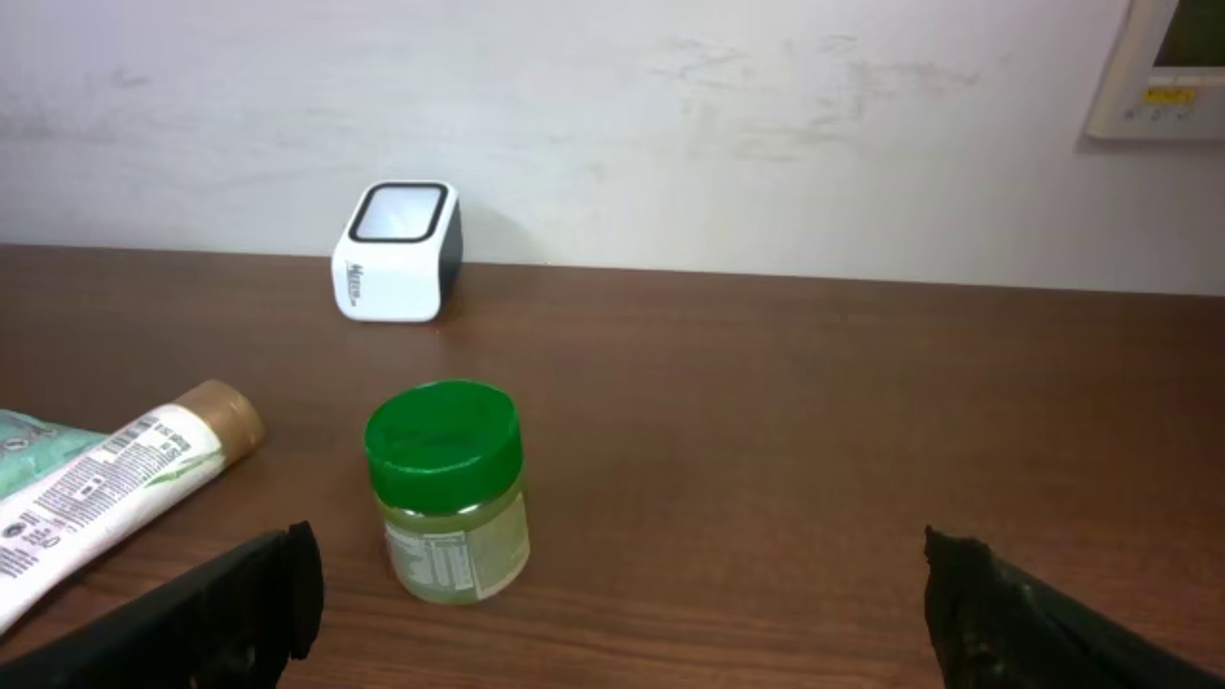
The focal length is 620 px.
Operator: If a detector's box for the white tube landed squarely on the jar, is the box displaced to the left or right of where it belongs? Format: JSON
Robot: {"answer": "right"}
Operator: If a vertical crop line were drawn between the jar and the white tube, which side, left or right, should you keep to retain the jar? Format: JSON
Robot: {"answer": "right"}
